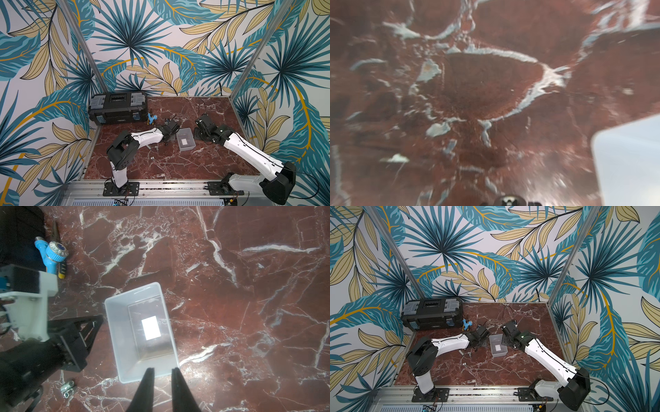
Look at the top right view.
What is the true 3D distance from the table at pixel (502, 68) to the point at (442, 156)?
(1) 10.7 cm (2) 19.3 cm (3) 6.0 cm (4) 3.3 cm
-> (3) 6.0 cm
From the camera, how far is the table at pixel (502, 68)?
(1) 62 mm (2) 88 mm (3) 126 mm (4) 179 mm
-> (3) 126 mm
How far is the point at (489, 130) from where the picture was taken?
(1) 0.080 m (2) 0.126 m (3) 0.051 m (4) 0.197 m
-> (2) 0.126 m
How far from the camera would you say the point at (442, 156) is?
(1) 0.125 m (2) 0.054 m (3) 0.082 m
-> (1) 0.125 m
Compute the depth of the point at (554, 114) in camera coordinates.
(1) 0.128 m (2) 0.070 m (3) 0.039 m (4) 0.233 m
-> (1) 0.128 m
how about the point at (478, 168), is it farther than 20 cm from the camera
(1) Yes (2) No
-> (2) No
